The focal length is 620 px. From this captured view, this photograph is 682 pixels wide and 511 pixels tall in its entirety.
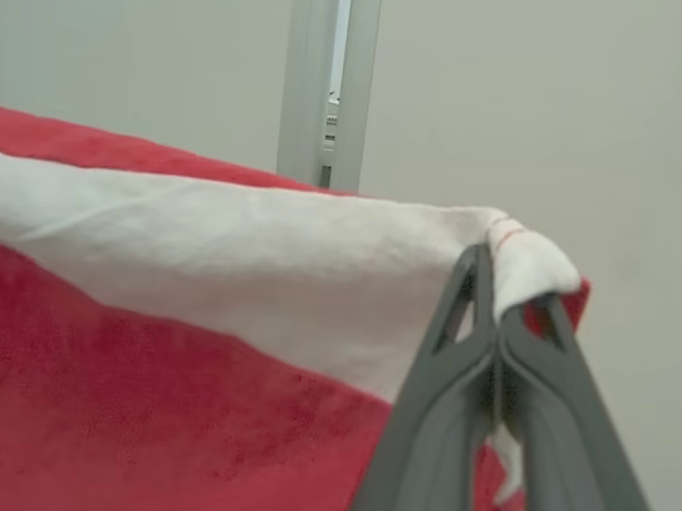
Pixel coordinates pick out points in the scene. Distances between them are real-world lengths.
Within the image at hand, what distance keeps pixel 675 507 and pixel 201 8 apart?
1.976 ft

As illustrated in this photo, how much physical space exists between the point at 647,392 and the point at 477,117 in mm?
265

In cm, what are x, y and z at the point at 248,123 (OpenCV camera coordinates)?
(-8.4, -12.3, 59.7)

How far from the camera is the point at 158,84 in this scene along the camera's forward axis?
631mm

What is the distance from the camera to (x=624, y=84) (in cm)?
45.6

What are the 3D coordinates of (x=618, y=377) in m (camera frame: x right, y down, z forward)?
(0.222, 0.100, 0.475)

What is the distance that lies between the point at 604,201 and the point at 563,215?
35mm

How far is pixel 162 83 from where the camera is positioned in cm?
62.9

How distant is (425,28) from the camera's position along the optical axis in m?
0.52

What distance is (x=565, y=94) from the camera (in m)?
0.48

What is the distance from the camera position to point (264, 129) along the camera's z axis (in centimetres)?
59.2

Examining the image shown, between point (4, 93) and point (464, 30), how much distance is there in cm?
48.6

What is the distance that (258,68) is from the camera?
0.59 meters

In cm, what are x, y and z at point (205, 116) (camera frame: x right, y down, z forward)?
(-12.4, -13.2, 61.4)

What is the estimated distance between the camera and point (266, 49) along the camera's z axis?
0.58 metres

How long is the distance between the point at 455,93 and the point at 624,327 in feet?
0.79

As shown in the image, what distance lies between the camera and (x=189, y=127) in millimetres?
622
